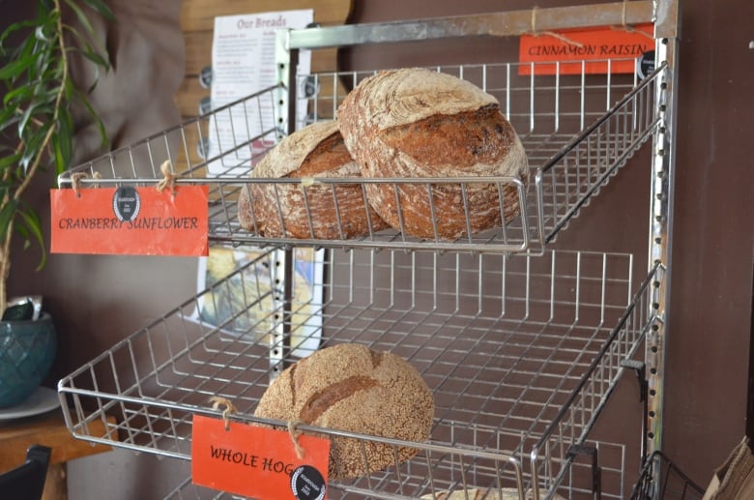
How far away does the round bread loaf near column 433, row 148 sit from the point where this was shot (feet)? -> 4.5
Does the round bread loaf near column 433, row 148 fit in 0.3 ft of space side to side? -> nope
What's the physical length of the hanging tag near column 130, row 220 (feet)? -> 0.6
nearer the camera? the hanging tag near column 130, row 220 or the bakery shelf near column 533, row 103 -> hanging tag
